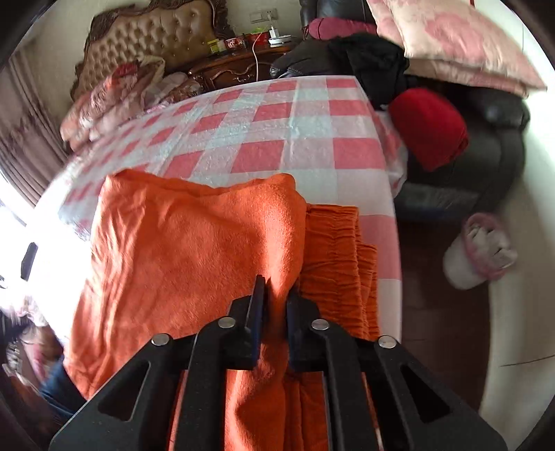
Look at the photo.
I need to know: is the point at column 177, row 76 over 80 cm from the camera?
Yes.
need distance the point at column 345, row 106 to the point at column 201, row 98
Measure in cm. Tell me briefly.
Close to 32.9 cm.
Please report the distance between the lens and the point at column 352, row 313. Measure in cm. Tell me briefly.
Approximately 11.6 cm.
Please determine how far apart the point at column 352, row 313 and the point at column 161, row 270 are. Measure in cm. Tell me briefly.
About 13.7 cm.
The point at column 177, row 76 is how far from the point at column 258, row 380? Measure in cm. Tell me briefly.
166.1 cm
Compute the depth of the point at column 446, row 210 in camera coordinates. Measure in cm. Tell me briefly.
Close to 56.8 cm.
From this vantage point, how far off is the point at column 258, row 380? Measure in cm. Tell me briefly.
About 8.7 cm.
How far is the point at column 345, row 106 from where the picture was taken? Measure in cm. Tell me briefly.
26.7 cm.
